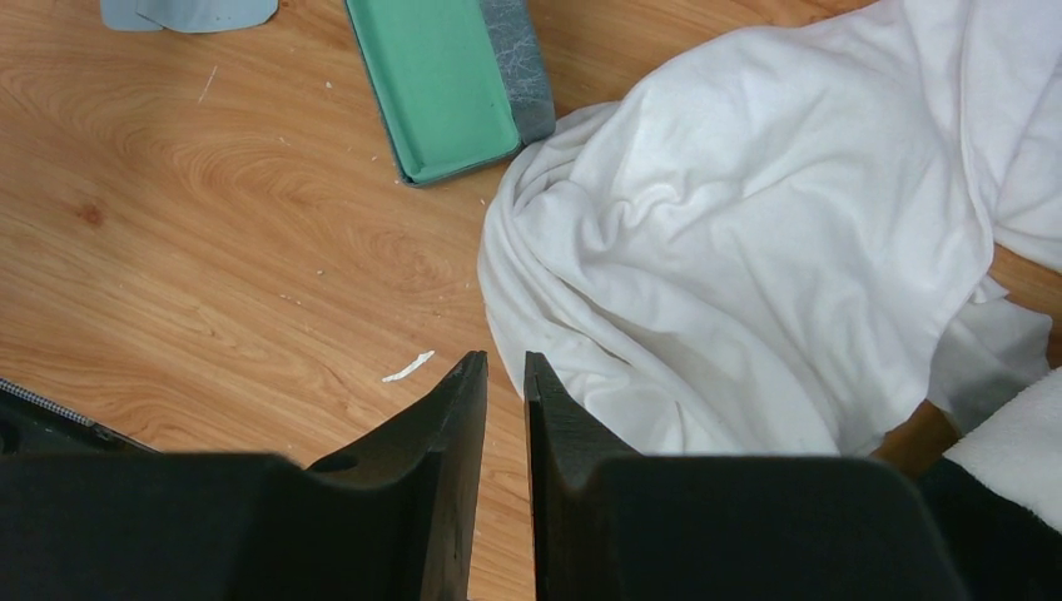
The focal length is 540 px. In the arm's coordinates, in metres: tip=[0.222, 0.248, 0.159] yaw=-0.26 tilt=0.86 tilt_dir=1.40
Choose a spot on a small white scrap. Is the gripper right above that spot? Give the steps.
Small white scrap: pixel (426, 356)
Going straight down, the gripper lands at: (537, 336)
Offset right in the image: about -0.064 m
Offset up in the image: about -0.015 m
Image right, in the arm's axes = (cos(yaw), sin(yaw)) = (cos(-0.26), sin(-0.26)) = (0.966, -0.257)
Image up, in the arm's axes = (-sin(yaw), cos(yaw)) = (0.257, 0.966)
Move = offset right * image right + offset up * image up = -0.064 * (0.966, -0.257) + (-0.015) * (0.257, 0.966) = (-0.066, 0.002) m
Goal = tip + move = (0.222, 0.248) + (-0.066, 0.002) = (0.156, 0.250) m
Distance to move = sqrt((-0.066)^2 + 0.002^2) = 0.066 m
Lined up (within 0.02 m)? 0.066 >= 0.02, so no
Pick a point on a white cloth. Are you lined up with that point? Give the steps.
White cloth: pixel (735, 253)
Going straight down, the gripper lands at: (537, 336)
Offset right in the image: about 0.097 m
Offset up in the image: about 0.039 m
Image right, in the arm's axes = (cos(yaw), sin(yaw)) = (cos(-0.26), sin(-0.26)) = (0.966, -0.257)
Image up, in the arm's axes = (-sin(yaw), cos(yaw)) = (0.257, 0.966)
Move = offset right * image right + offset up * image up = 0.097 * (0.966, -0.257) + 0.039 * (0.257, 0.966) = (0.104, 0.013) m
Goal = tip + move = (0.222, 0.248) + (0.104, 0.013) = (0.326, 0.261) m
Distance to move = sqrt(0.104^2 + 0.013^2) = 0.105 m
Lined up (within 0.02 m)? 0.105 >= 0.02, so no
